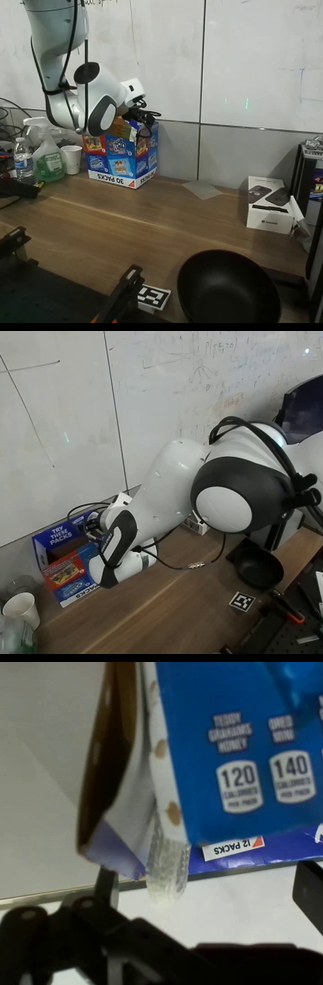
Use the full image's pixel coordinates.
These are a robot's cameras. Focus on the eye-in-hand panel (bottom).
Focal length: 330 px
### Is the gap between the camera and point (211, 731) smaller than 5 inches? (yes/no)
Yes

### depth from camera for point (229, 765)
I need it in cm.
8.9 centimeters

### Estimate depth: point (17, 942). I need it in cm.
9.2 centimeters

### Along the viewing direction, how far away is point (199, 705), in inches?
3.6 inches

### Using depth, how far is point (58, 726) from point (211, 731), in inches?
8.8 inches

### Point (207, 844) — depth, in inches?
3.6 inches

